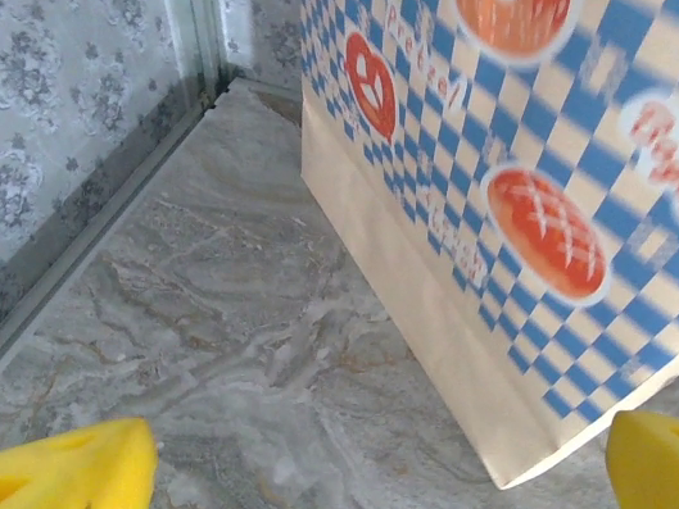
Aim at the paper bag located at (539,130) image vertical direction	up
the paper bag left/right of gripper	right
